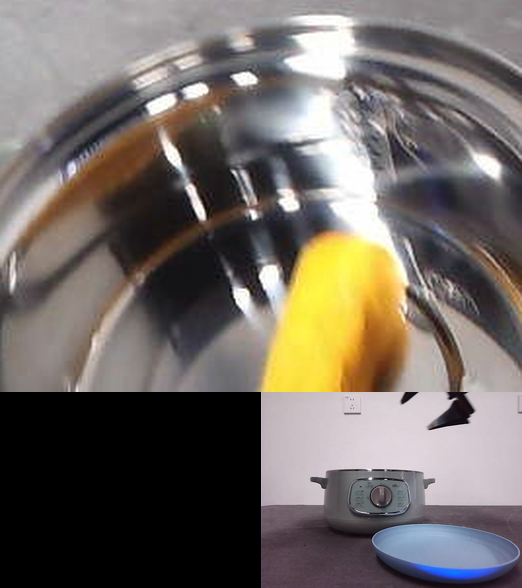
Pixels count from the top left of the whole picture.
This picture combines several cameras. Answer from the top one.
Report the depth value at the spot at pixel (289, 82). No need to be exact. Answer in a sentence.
I'd estimate 36 centimetres.
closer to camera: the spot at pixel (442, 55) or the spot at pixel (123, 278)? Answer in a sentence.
The spot at pixel (442, 55) sits closer.
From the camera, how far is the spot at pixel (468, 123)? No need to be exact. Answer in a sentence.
It's about 32 centimetres away.
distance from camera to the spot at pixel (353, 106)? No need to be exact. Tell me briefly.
Approximately 35 centimetres.
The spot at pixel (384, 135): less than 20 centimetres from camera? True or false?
false
